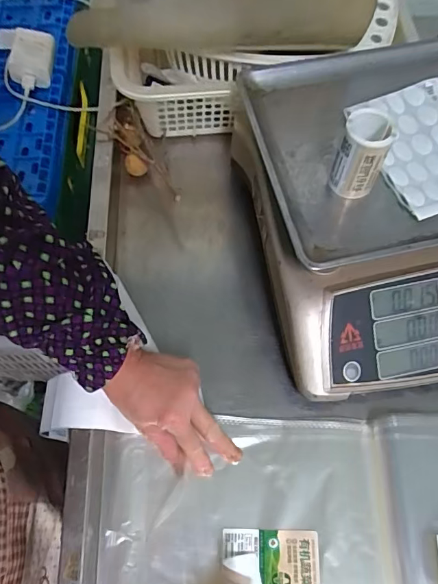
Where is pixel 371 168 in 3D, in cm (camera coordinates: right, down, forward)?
(13.3, -10.0, 42.0)

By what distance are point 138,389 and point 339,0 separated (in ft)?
1.352

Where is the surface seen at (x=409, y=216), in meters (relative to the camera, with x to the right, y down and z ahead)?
(0.176, -0.061, 0.433)

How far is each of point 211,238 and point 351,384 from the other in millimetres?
249

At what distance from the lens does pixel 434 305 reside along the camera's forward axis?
44.2 cm

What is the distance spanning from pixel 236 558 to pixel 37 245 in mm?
316

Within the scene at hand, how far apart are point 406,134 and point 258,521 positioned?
41.2cm

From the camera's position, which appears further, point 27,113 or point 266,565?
point 27,113

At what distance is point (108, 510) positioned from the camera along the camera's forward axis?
1.260 feet

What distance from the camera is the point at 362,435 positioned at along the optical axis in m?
0.421

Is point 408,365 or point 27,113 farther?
point 27,113

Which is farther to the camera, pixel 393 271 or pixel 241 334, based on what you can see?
pixel 241 334

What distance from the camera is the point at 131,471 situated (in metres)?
0.402

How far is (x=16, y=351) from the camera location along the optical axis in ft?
2.460

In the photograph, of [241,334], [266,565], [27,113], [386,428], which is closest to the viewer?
[266,565]

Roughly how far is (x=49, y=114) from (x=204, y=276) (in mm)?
264

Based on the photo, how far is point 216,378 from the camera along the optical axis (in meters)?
0.466

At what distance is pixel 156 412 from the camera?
372mm

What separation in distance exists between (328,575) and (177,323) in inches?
11.93

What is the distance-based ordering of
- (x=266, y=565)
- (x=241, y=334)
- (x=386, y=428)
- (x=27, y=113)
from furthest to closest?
1. (x=27, y=113)
2. (x=241, y=334)
3. (x=386, y=428)
4. (x=266, y=565)

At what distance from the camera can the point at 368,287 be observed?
43.3 cm

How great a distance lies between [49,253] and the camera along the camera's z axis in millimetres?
335

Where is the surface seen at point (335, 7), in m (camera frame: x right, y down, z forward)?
(0.111, -0.260, 0.493)
